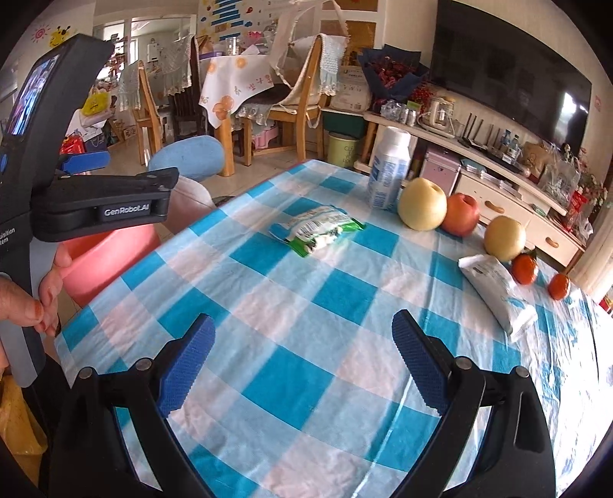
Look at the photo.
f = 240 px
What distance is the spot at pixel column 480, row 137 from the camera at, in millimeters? 1091 millimeters
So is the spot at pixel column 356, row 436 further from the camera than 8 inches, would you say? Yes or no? No
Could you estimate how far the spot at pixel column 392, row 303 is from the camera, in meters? 0.236 meters
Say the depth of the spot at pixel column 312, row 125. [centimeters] 140.8 centimeters
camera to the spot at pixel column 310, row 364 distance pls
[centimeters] 18.3 centimeters
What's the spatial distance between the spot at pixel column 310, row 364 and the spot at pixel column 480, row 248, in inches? 13.6 inches
